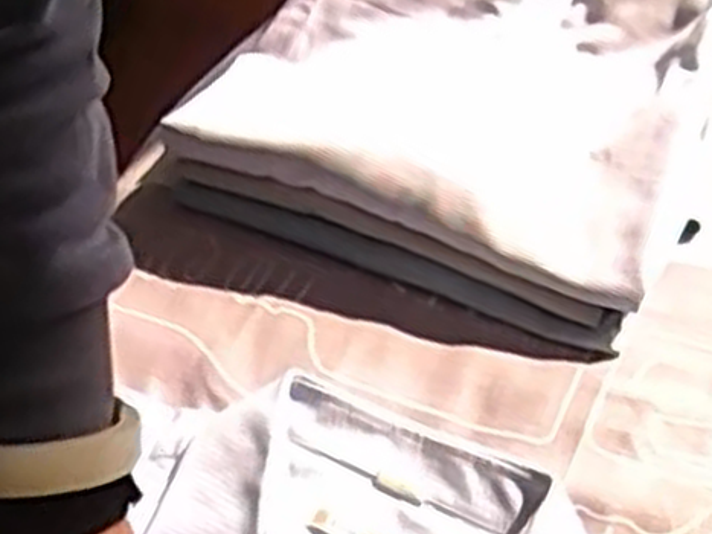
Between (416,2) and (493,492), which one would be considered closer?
(493,492)

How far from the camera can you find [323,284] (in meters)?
0.625

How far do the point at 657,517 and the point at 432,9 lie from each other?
0.366 metres

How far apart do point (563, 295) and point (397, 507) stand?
5.53 inches

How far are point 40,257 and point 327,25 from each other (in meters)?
0.418

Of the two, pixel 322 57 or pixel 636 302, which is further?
pixel 322 57

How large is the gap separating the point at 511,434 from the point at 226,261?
19.1 cm

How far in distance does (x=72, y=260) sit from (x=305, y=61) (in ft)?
1.302

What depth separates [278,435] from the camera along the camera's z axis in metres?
0.562

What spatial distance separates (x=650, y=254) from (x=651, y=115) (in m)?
0.077

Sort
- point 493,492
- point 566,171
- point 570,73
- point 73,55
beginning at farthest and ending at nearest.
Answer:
point 570,73 > point 566,171 > point 493,492 > point 73,55

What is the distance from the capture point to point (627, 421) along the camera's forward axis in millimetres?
552

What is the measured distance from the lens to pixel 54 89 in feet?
1.092

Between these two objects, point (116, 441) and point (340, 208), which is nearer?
point (116, 441)

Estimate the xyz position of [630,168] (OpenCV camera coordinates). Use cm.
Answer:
(14.6, -5.2, 61.0)

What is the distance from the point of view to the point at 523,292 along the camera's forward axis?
59.6cm

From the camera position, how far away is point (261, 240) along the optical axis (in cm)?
66.0

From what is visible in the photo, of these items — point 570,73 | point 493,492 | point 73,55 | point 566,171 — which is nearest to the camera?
point 73,55

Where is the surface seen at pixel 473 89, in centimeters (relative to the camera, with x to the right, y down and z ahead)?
(7.2, -10.9, 70.4)

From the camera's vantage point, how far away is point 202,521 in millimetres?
521

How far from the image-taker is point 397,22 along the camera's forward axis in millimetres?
733

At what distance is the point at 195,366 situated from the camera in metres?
0.594

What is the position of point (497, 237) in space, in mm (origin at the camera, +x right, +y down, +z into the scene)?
(74, -15, 597)
